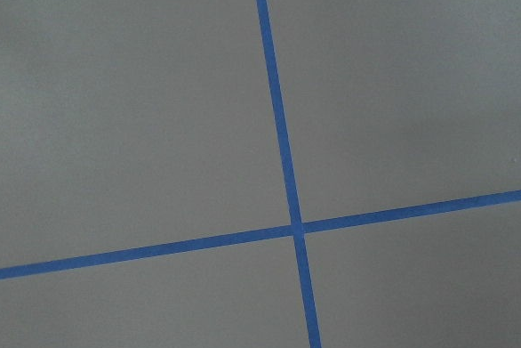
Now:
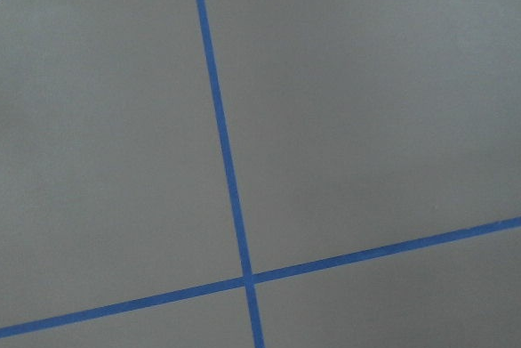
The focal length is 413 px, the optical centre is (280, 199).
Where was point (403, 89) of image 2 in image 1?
[486, 20]
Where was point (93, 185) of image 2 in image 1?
[121, 111]
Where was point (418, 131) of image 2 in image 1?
[501, 70]
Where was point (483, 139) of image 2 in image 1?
out of view
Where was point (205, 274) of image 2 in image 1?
[248, 219]
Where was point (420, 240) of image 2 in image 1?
[495, 196]
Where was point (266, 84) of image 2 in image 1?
[326, 3]
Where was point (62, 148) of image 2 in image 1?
[85, 65]
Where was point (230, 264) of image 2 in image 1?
[277, 211]
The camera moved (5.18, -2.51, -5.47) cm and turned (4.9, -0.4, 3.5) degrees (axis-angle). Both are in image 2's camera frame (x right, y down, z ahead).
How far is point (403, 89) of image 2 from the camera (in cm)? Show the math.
In image 1: (486, 20)
Lens distortion: small
With the camera's turn undone = (486, 20) rotated by (-4.9, 0.4, -3.5) degrees = (473, 48)
Shift in x = 473 - 403 = 70 px
Pixels from centre = 473 - 280 = 193 px
Depth = (focal length · move right - pixels from centre · move ahead) / shift = (413 · 5.18 - 193 · (-5.47)) / 70 = (2139.34 - (-1055.71)) / 70 = 3195.05 / 70 = 45.6 cm
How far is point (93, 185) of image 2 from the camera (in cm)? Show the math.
In image 1: (121, 111)
Lens distortion: small
With the camera's turn undone = (121, 111) rotated by (-4.9, 0.4, -3.5) degrees = (122, 157)
Shift in x = 122 - 93 = 29 px
Pixels from centre = 122 - 280 = -158 px
Depth = (focal length · move right - pixels from centre · move ahead) / shift = (413 · 5.18 - (-158) · (-5.47)) / 29 = (2139.34 - 864.26) / 29 = 1275.08 / 29 = 44.0 cm
